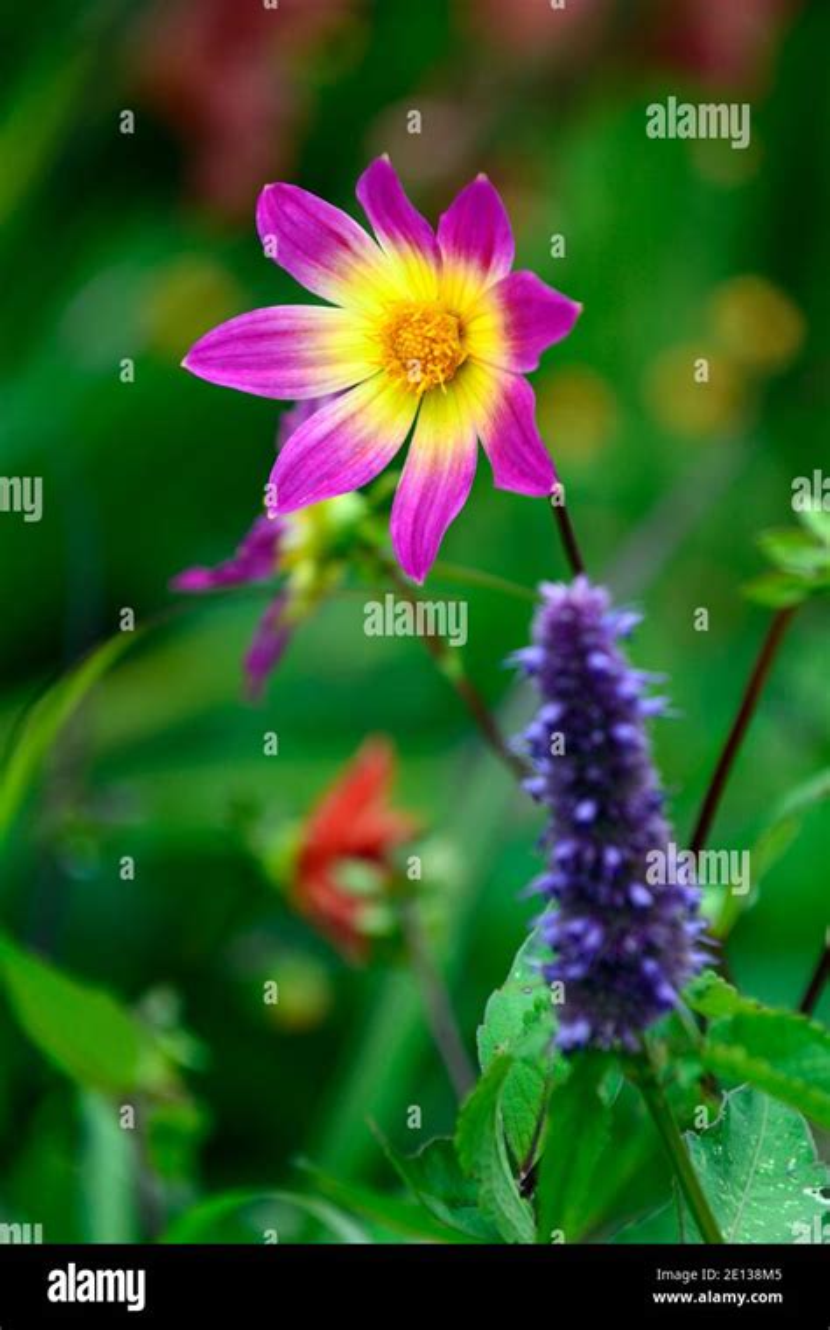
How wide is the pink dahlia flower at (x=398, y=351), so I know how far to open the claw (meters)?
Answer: About 0.069 m.
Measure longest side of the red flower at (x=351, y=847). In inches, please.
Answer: 2.4 in or so.
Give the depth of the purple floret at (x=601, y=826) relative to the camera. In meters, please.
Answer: Depth: 0.459 m.
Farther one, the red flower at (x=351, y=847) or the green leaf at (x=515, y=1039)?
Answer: The red flower is further.
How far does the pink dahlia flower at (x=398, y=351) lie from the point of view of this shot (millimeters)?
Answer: I'd say 522 mm.
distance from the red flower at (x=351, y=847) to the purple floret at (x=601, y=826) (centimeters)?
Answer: My estimate is 31.6 cm.
